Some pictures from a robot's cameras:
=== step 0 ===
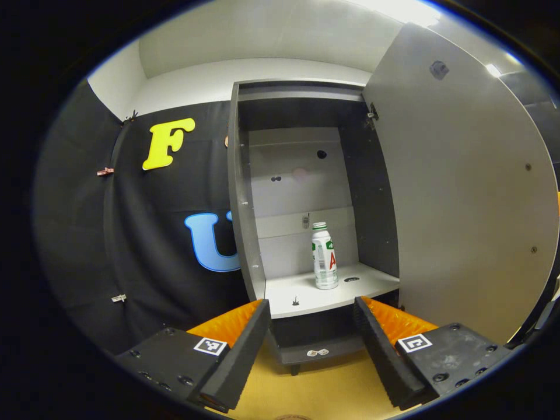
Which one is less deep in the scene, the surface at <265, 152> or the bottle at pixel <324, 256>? bottle at pixel <324, 256>
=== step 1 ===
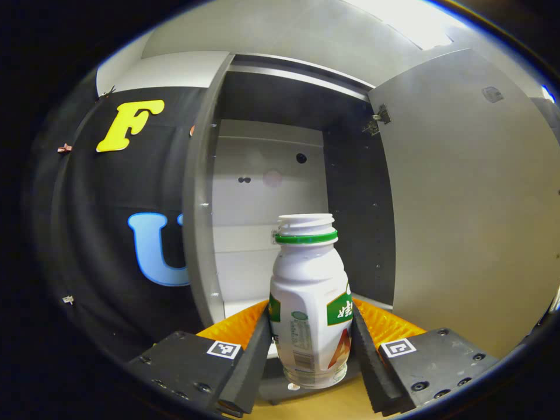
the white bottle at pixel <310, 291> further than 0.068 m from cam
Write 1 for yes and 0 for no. 1
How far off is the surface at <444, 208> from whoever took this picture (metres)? 0.163
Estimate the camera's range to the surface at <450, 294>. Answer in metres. 0.141
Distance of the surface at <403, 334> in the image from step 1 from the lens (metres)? 0.064
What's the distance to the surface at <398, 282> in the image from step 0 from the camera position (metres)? 0.410
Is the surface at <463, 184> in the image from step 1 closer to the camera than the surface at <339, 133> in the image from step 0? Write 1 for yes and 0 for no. 1
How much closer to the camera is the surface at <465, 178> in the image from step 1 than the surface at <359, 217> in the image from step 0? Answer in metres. 0.527
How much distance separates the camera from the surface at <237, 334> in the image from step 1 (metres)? 0.086
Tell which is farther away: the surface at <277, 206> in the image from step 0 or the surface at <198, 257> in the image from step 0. surface at <198, 257> in the image from step 0
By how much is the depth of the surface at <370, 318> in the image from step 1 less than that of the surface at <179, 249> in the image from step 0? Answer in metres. 0.719
